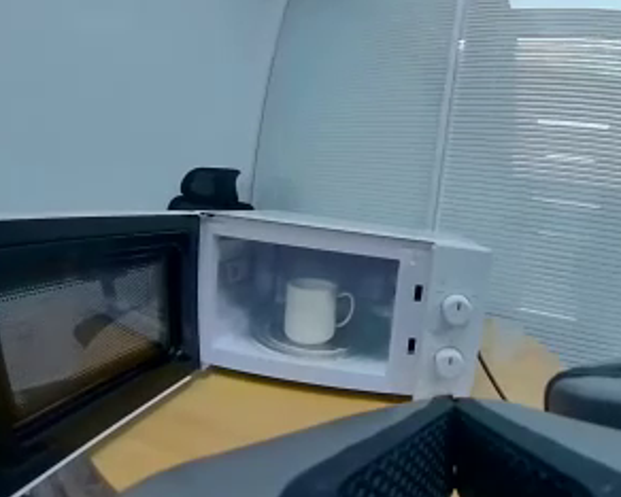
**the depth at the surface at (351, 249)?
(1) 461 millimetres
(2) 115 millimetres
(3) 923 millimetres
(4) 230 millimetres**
1

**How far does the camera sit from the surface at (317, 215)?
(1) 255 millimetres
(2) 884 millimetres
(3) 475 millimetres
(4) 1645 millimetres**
4

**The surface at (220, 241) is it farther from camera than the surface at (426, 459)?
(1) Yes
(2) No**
1

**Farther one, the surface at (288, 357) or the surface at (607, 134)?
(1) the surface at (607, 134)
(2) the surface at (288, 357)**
1

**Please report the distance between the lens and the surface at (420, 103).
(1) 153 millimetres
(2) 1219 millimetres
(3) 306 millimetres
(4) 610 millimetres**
2

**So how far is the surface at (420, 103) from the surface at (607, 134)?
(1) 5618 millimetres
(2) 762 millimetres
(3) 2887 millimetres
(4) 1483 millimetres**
2

